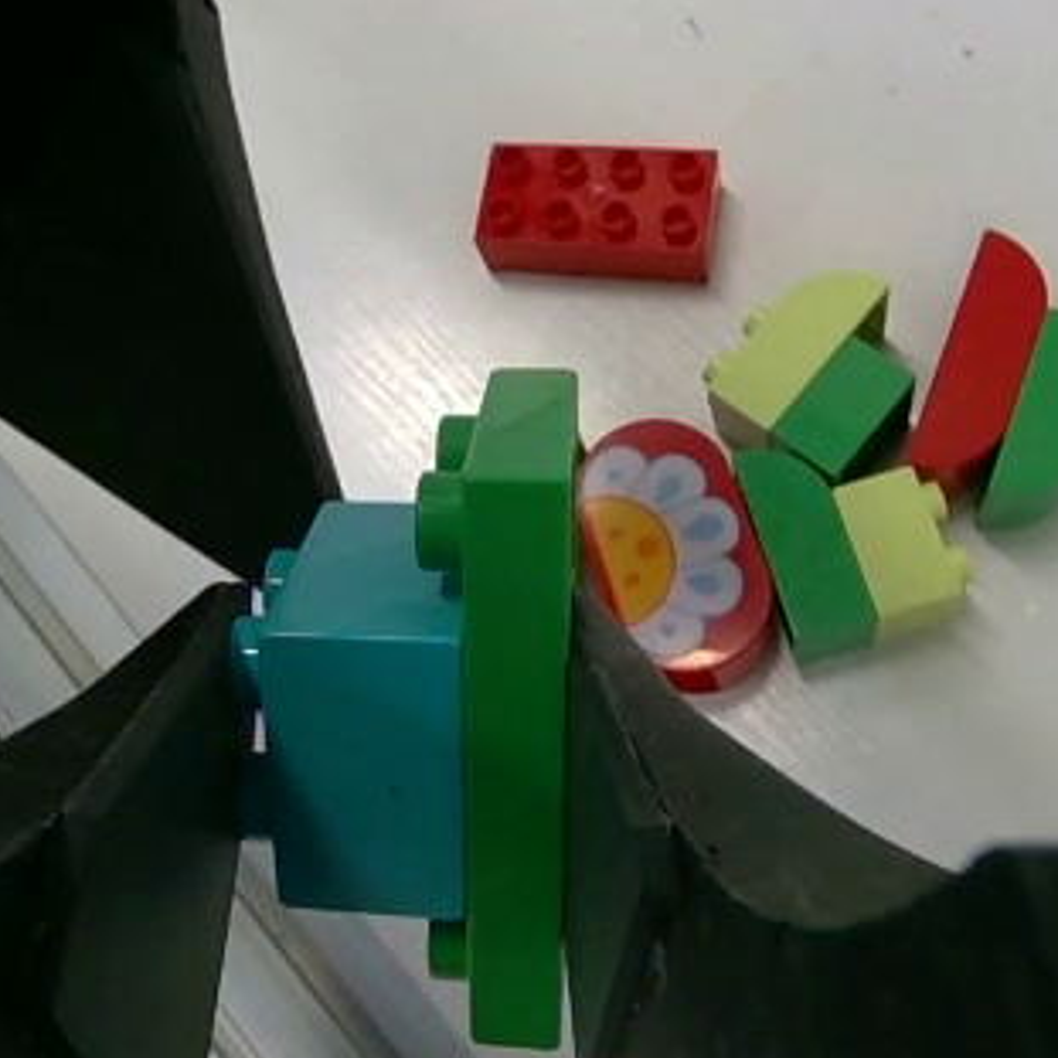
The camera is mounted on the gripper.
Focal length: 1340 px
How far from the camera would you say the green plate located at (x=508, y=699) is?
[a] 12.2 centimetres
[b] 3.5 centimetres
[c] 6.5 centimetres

[a]

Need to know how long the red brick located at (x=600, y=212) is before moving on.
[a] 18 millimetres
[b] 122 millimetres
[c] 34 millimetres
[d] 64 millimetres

[d]

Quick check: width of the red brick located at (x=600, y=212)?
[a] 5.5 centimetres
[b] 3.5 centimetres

[b]

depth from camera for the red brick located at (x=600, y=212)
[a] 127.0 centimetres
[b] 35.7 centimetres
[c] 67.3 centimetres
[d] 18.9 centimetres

[b]

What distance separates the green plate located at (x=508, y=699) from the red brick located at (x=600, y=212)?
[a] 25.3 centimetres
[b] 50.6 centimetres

[a]

